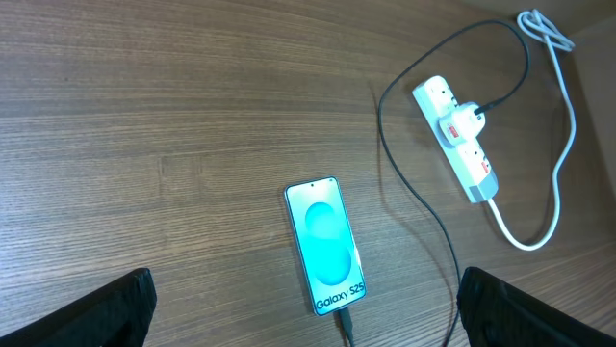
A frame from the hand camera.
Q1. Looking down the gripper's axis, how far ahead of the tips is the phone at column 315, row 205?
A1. 23.6 centimeters

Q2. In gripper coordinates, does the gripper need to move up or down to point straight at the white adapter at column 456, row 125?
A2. down

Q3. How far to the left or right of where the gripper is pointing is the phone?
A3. right: 0.8 centimeters

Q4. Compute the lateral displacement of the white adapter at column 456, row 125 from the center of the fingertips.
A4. right: 20.9 centimeters

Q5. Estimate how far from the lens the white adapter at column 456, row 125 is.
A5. 43.9 centimeters

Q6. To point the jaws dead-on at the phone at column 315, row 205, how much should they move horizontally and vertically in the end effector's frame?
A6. right: 0.8 centimeters, down: 11.8 centimeters

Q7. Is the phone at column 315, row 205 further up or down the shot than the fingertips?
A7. up

